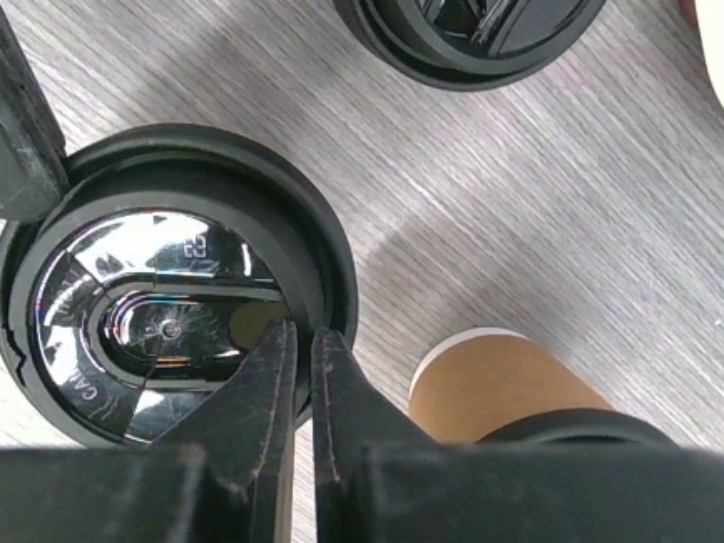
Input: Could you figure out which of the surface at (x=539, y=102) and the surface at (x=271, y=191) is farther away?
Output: The surface at (x=539, y=102).
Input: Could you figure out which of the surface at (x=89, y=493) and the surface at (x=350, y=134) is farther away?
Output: The surface at (x=350, y=134).
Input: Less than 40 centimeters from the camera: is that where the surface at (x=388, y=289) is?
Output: Yes.
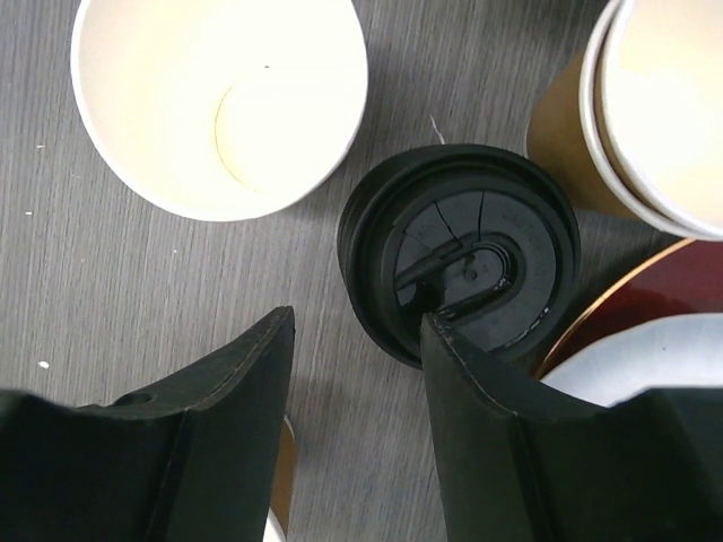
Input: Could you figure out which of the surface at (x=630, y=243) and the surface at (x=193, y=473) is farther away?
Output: The surface at (x=630, y=243).
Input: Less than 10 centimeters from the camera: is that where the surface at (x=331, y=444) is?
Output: No.
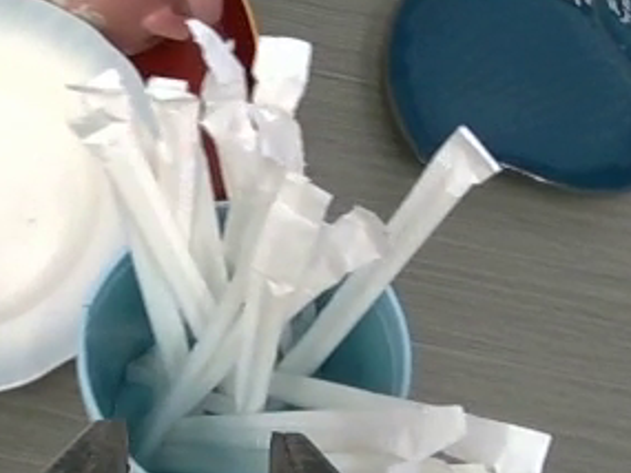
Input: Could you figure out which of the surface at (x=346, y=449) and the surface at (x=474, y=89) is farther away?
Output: The surface at (x=474, y=89).
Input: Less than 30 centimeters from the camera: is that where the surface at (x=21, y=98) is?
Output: No.
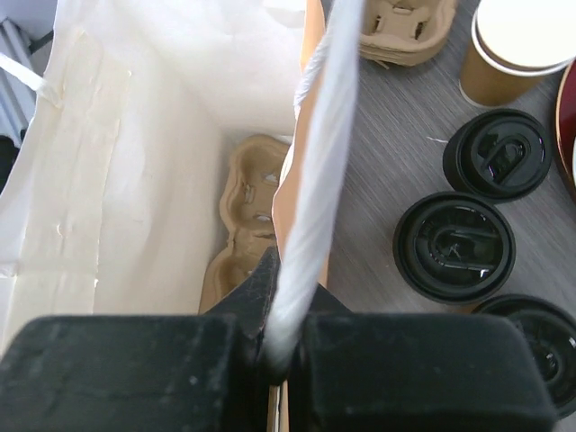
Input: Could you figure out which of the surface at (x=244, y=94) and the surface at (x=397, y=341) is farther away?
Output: The surface at (x=244, y=94).
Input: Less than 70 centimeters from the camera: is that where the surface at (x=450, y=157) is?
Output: Yes.
